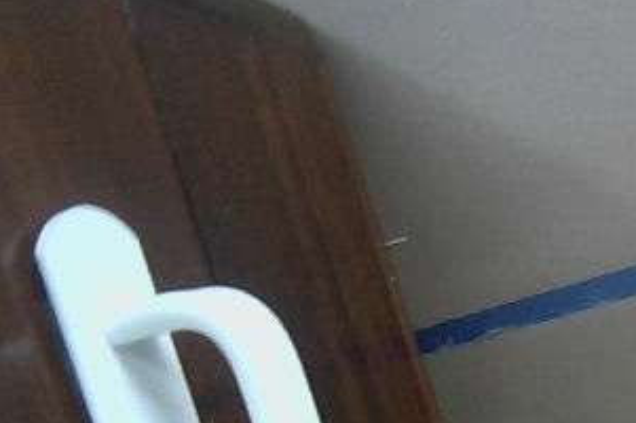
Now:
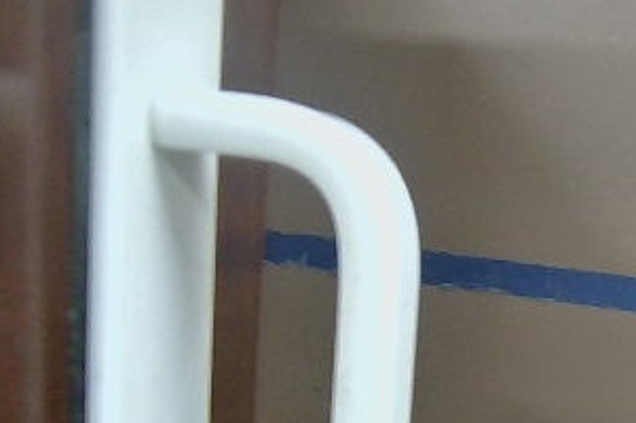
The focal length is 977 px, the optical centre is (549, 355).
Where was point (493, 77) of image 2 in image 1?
[534, 142]
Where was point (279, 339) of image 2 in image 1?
[458, 412]
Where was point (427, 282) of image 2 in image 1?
[544, 320]
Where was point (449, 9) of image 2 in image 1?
[481, 108]
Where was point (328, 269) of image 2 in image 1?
[472, 343]
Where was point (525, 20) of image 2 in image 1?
[539, 89]
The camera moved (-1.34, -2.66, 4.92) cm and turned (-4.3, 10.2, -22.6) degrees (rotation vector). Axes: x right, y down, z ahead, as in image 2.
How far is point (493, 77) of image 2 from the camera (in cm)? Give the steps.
In image 1: (534, 142)
Lens distortion: small
Without the rotation = (534, 142) rotated by (4.3, -10.2, 22.6) degrees = (461, 39)
Disparity in y = 39 - 77 = -38 px
Pixels from centre = 39 - 355 = -316 px
Depth = (focal length * move down - pixels from centre * move ahead) / disparity = (977 * (-2.66) - (-316) * 4.92) / (-38) = (-2598.82 - (-1554.72)) / (-38) = -1044.1 / (-38) = 27.5 cm
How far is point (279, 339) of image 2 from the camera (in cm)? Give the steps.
In image 1: (458, 412)
Lens distortion: small
Without the rotation = (458, 412) rotated by (4.3, -10.2, 22.6) degrees = (281, 266)
Disparity in y = 266 - 339 = -73 px
Pixels from centre = 266 - 355 = -89 px
Depth = (focal length * move down - pixels from centre * move ahead) / disparity = (977 * (-2.66) - (-89) * 4.92) / (-73) = (-2598.82 - (-437.88)) / (-73) = -2160.94 / (-73) = 29.6 cm
